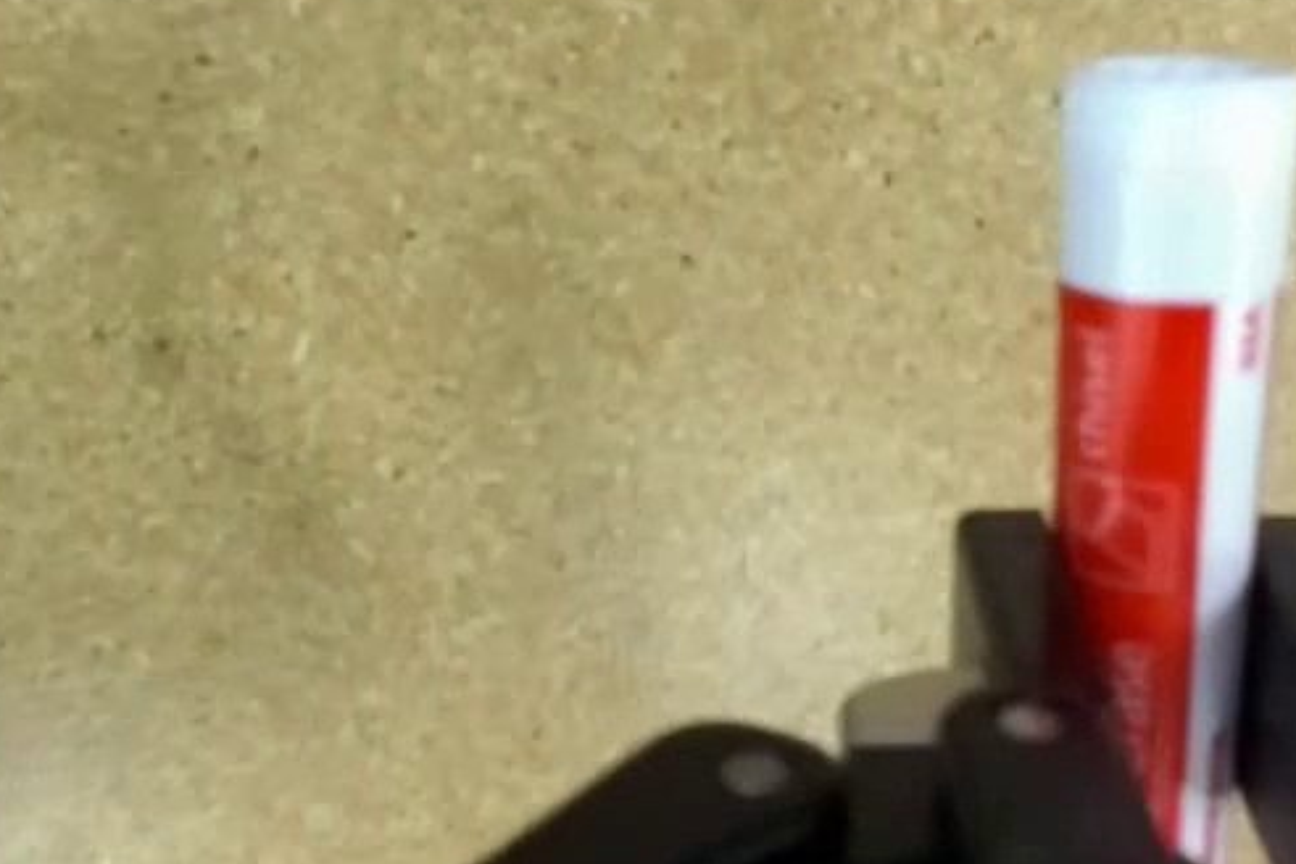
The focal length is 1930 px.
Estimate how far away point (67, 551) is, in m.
0.29
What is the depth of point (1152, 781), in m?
0.16
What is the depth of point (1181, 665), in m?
0.15
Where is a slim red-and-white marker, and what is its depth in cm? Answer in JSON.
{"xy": [1186, 122], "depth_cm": 14.1}
